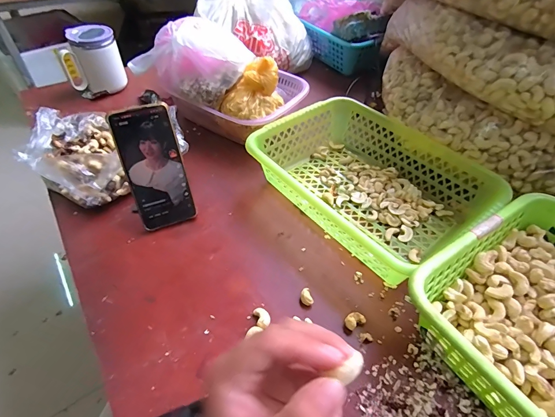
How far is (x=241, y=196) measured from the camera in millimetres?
535

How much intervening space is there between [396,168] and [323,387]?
0.464 meters

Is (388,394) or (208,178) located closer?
(388,394)

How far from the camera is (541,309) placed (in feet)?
1.159

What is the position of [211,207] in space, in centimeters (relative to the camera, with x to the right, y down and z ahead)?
(-10.3, -0.2, 51.2)

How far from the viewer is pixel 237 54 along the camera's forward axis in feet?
1.938

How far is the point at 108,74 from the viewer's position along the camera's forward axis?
2.450 feet

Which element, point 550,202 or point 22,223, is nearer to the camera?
point 550,202

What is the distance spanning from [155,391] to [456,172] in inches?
19.22

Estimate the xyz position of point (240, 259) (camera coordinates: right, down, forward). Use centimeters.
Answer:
(-5.1, 7.0, 44.5)

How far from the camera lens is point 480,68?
0.441 metres

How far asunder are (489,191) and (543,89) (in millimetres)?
140

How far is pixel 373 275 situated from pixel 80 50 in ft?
2.405

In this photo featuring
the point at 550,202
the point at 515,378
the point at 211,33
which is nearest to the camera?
the point at 515,378

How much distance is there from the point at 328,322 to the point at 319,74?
734mm

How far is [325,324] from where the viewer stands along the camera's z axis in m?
0.388

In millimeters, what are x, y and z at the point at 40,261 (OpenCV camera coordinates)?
(-1204, 269, 1656)

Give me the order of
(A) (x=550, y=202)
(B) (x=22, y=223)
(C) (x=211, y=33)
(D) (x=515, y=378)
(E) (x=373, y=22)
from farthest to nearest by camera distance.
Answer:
1. (B) (x=22, y=223)
2. (E) (x=373, y=22)
3. (C) (x=211, y=33)
4. (A) (x=550, y=202)
5. (D) (x=515, y=378)

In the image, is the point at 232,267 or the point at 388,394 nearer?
the point at 388,394

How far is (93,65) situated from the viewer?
71.6 centimetres

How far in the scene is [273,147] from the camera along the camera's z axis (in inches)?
21.50

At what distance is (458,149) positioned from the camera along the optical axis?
0.493 metres

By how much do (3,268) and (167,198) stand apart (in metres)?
1.588
